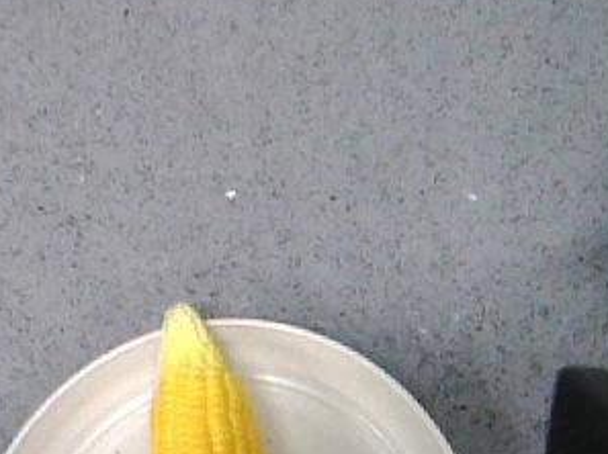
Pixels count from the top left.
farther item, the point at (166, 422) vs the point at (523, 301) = The point at (523, 301).
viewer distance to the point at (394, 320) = 0.447 m.
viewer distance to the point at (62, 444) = 0.414 m.
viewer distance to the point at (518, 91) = 0.494 m.
